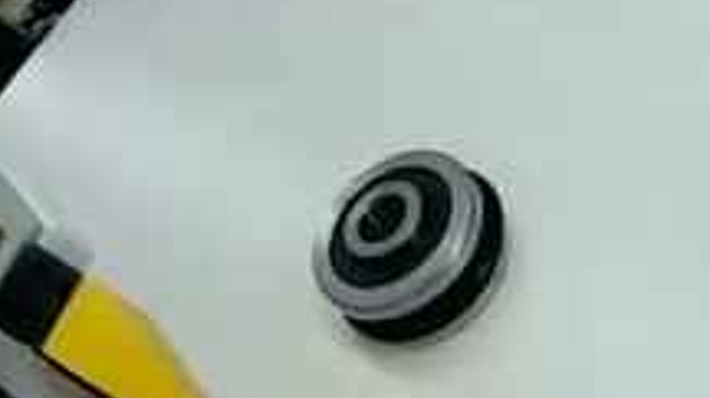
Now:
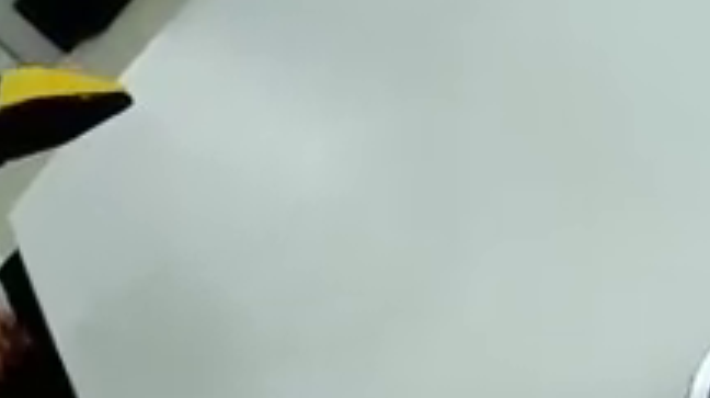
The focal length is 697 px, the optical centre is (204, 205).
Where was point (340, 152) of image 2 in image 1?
[134, 123]
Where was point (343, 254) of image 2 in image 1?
[122, 199]
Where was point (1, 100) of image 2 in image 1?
moved
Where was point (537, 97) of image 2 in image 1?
[277, 48]
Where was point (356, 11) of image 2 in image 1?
[169, 10]
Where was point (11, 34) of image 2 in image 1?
out of view
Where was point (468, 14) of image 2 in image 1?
out of view
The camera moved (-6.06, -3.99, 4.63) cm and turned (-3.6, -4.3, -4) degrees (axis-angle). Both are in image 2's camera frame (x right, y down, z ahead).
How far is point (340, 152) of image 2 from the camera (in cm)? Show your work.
Match in image 1: (134, 123)
Lens distortion: small
Without the rotation = (134, 123) rotated by (3.6, 4.3, 4) degrees = (194, 76)
Disparity in x = 194 − 340 = -146 px
Pixels from centre = 194 − 204 = -10 px
Depth = (focal length × move right − pixels from centre × move ahead) / disparity = (697 × (-6.06) − (-10) × 4.63) / (-146) = (-4223.82 − (-46.3)) / (-146) = -4177.52 / (-146) = 28.6 cm
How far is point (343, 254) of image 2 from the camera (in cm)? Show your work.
Match in image 1: (122, 199)
Lens distortion: small
Without the rotation = (122, 199) rotated by (3.6, 4.3, 4) degrees = (177, 151)
Disparity in x = 177 − 343 = -166 px
Pixels from centre = 177 − 204 = -27 px
Depth = (focal length × move right − pixels from centre × move ahead) / disparity = (697 × (-6.06) − (-27) × 4.63) / (-166) = (-4223.82 − (-125.01)) / (-166) = -4098.81 / (-166) = 24.7 cm
